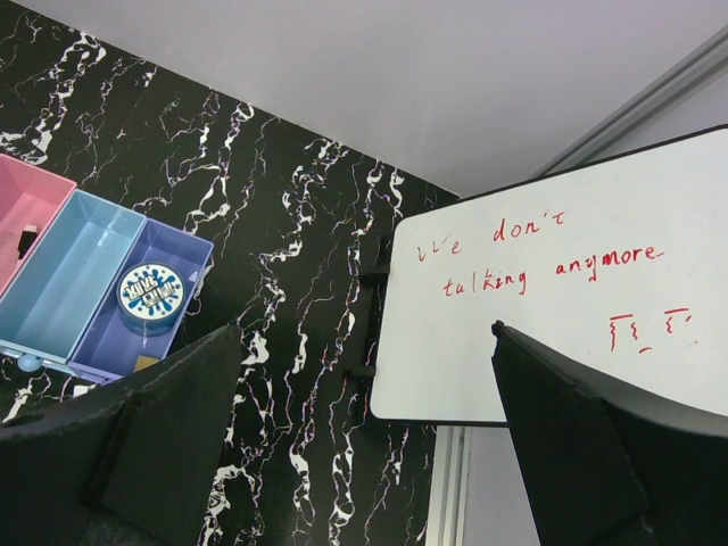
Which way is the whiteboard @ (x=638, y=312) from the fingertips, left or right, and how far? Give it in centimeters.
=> 25.3 right
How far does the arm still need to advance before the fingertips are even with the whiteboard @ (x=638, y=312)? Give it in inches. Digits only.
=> 6.2
